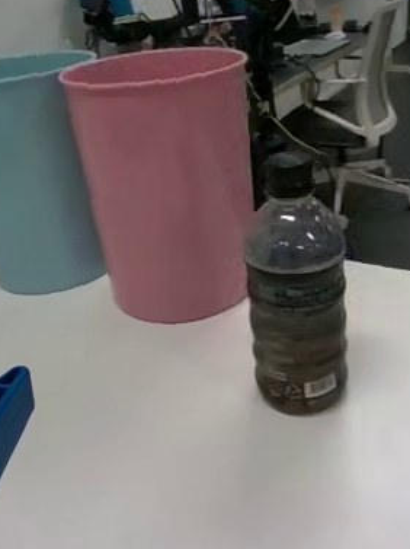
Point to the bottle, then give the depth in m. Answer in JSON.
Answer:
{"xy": [294, 287], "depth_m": 0.361}

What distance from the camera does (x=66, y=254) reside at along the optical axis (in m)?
0.59

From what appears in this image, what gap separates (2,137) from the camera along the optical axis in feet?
1.71

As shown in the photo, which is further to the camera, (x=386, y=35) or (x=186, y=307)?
(x=386, y=35)

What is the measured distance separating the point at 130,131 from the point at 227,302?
0.607 ft

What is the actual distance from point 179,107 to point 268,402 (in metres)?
0.23

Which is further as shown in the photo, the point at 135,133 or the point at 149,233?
the point at 149,233

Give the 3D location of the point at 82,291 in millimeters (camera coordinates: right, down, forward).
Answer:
(-126, 17, 604)

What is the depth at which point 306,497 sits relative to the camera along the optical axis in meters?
0.36

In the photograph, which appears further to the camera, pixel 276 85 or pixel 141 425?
pixel 276 85

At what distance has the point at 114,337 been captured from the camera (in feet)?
1.73

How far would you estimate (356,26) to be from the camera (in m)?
2.84

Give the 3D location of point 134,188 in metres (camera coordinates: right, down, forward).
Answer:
(-0.057, -0.071, 0.467)

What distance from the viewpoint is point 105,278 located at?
2.034 feet

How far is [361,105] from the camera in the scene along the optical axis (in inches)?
89.44

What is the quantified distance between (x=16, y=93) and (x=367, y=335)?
37.1 centimetres

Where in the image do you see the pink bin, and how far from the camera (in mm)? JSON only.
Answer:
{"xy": [166, 175], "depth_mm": 457}

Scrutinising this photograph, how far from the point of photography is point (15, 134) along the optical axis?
20.51 inches

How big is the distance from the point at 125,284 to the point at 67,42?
180.0 centimetres
